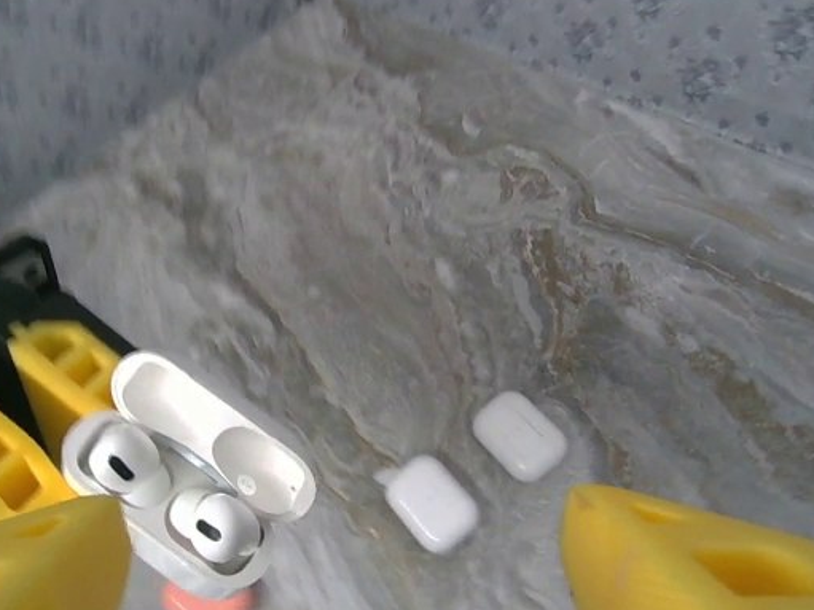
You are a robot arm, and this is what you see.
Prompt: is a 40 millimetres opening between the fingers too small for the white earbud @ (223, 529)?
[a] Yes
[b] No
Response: [b]

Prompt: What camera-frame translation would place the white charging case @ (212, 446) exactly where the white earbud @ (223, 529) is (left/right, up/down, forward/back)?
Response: right by 5 millimetres, down by 17 millimetres, back by 11 millimetres

